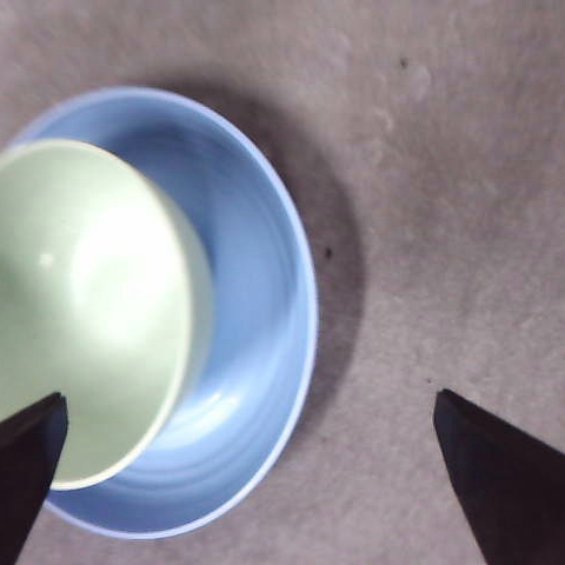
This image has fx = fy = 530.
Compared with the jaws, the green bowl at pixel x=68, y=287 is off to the left.
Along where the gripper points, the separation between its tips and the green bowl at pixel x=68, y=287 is 15.1 cm.
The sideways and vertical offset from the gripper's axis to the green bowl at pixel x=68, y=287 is 9.4 cm left and 3.1 cm down.
